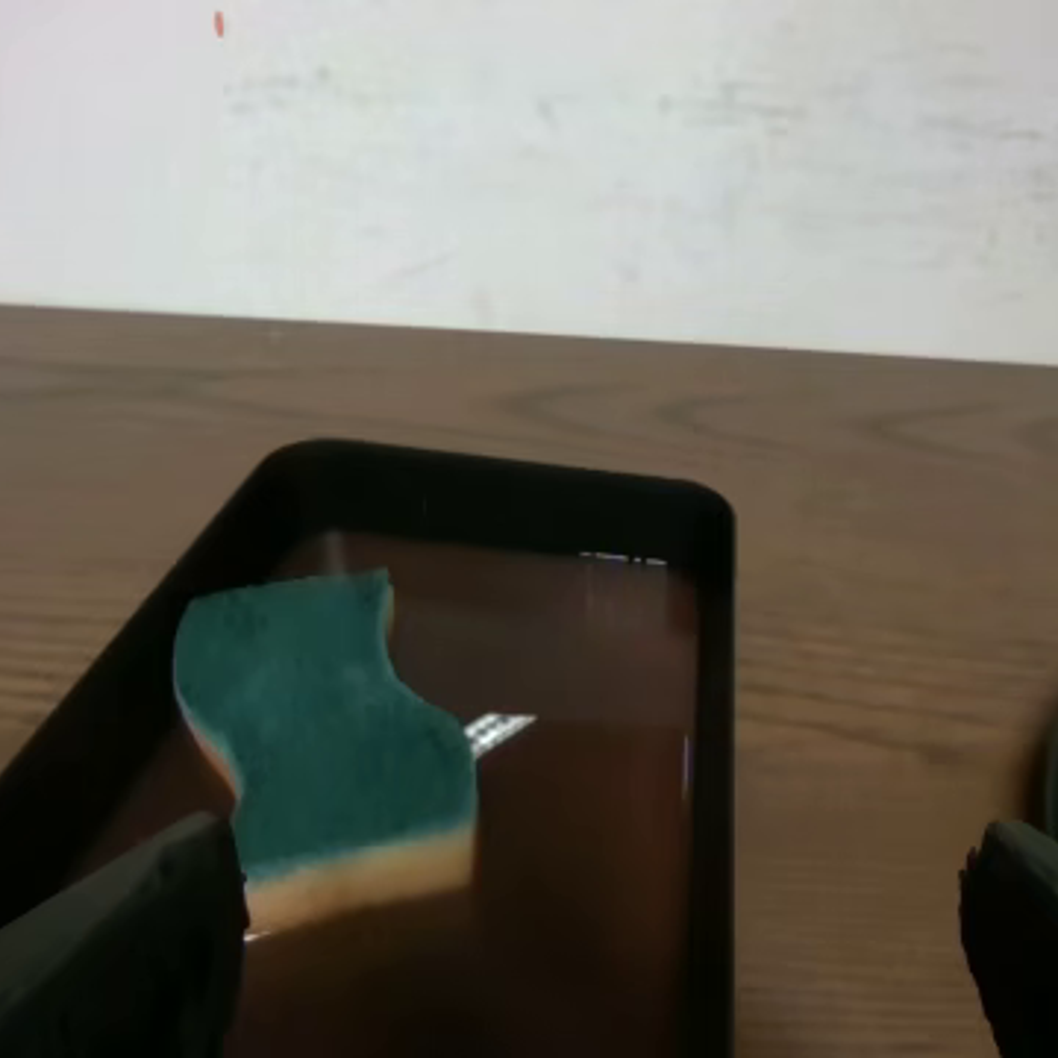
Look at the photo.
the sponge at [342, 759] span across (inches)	2.4
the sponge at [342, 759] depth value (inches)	10.5
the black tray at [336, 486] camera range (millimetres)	393
